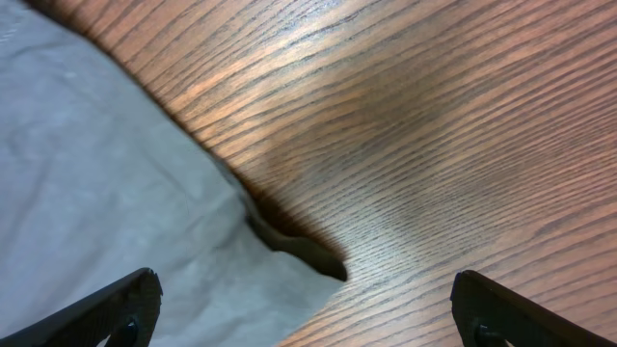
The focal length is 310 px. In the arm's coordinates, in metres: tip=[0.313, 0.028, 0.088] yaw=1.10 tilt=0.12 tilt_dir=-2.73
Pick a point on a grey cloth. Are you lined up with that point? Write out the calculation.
Grey cloth: at (122, 201)
Spot straight below the gripper: (322, 174)
Offset right in the image ≈ -0.134 m
Offset up in the image ≈ -0.026 m
Image right, in the arm's axes = (cos(yaw), sin(yaw)) = (cos(1.10), sin(1.10)) = (0.454, 0.891)
Image up, in the arm's axes = (-sin(yaw), cos(yaw)) = (-0.891, 0.454)
Move = offset right × image right + offset up × image up = -0.134 × (0.454, 0.891) + (-0.026) × (-0.891, 0.454) = (-0.038, -0.131) m
Target = tip + move = (0.313, 0.028) + (-0.038, -0.131) = (0.275, -0.103) m
Length of the move = √((-0.038)² + (-0.131)²) = 0.136 m
Lined up (within 0.02 m)? 0.136 ≥ 0.02, so no
